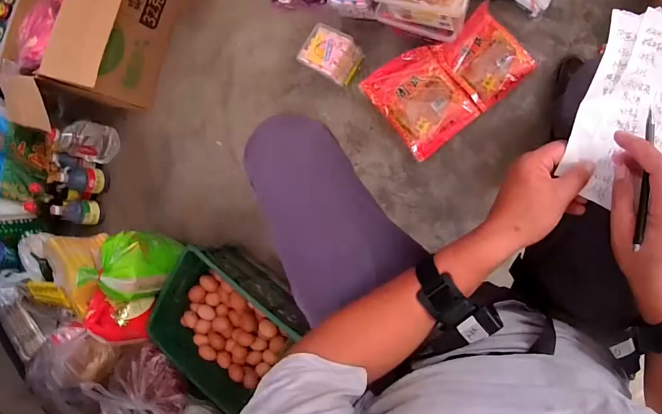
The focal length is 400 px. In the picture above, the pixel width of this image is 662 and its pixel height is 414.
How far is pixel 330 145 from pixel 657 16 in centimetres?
40.5

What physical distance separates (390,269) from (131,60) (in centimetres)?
103.1

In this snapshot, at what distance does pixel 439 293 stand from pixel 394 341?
6.4 cm

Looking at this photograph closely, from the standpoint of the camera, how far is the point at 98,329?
3.122 ft

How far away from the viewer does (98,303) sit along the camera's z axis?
3.147ft

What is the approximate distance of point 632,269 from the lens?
0.934ft

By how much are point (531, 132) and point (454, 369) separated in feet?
2.32

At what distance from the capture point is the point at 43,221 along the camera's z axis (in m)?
1.21

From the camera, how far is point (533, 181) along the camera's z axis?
34.0 centimetres

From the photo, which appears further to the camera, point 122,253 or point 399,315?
point 122,253

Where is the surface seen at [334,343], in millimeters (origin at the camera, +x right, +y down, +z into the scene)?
(3, 133, 371)

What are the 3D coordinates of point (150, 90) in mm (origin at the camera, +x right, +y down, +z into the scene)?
(-611, -375, 1198)

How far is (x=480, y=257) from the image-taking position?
35.4 cm

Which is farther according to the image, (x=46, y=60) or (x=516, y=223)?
(x=46, y=60)

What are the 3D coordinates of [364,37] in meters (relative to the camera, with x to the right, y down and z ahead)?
(0.090, -0.447, 0.984)

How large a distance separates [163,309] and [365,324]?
81.1 cm

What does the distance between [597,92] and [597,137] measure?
4.8cm

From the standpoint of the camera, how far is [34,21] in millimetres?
900

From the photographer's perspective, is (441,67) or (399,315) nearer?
(399,315)

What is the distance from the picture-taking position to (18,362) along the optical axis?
4.033 feet

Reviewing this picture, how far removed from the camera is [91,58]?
82.5 cm
